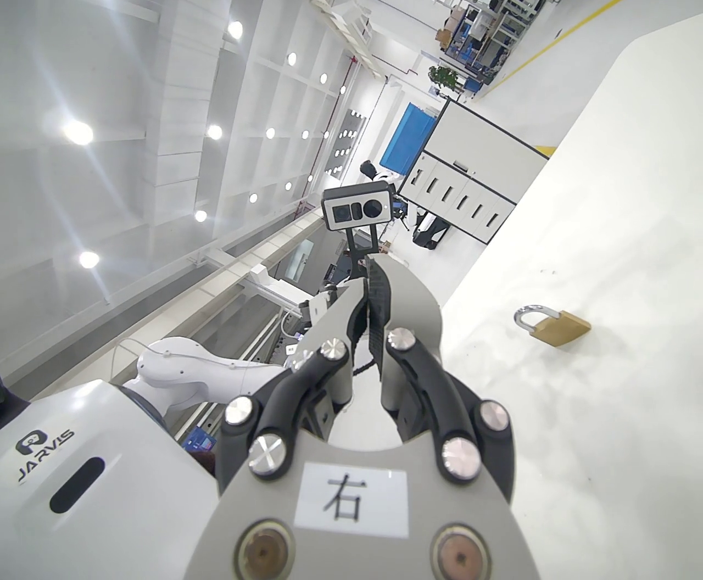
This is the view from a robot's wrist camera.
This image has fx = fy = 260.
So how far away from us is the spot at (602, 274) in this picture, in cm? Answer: Approx. 26 cm.
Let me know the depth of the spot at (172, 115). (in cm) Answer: Approx. 321 cm.
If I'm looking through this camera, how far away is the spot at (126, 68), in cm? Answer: Approx. 256 cm.
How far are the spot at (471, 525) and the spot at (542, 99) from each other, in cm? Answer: Approx. 364 cm.
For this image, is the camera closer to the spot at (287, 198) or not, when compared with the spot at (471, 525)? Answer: No.
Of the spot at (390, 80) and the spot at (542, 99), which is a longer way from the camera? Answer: The spot at (390, 80).
